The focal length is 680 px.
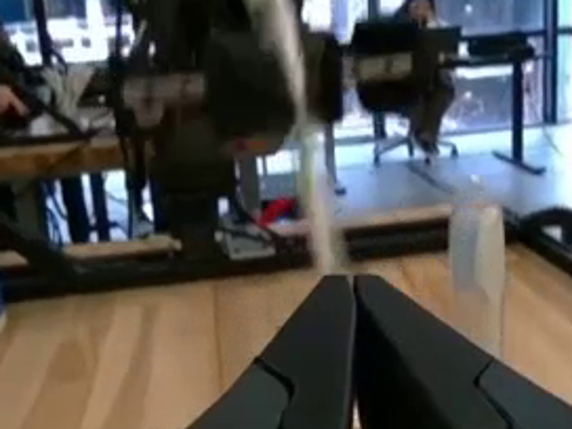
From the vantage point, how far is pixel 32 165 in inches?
66.31

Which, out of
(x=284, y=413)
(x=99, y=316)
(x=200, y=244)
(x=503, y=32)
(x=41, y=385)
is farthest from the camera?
(x=503, y=32)

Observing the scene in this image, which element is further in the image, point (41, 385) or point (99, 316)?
point (99, 316)

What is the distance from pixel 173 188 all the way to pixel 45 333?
19.2 cm

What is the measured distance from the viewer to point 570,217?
750 mm

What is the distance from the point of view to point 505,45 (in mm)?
4553

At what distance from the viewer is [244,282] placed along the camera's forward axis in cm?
72.5

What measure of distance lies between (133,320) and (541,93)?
493.7 cm

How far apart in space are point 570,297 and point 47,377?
1.524 feet

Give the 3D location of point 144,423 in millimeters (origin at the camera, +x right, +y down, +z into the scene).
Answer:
(-100, 147, 487)

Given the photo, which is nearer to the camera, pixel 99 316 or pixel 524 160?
pixel 99 316

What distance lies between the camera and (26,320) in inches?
26.46

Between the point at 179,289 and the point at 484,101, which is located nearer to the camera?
the point at 179,289

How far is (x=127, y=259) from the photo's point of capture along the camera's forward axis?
2.503ft

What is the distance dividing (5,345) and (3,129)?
1.451 m

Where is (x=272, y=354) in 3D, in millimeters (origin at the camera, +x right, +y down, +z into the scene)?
(-1, 16, 77)

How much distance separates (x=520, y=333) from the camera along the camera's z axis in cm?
56.8

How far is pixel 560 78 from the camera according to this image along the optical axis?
4.998 meters

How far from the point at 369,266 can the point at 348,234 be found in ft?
0.230

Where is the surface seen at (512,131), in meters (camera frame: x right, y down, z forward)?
(1.509, -0.556, 4.508)

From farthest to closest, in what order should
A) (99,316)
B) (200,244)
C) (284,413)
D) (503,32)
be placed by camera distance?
(503,32)
(200,244)
(99,316)
(284,413)

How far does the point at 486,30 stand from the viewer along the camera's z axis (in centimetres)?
490.5

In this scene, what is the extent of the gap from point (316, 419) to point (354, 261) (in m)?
0.697
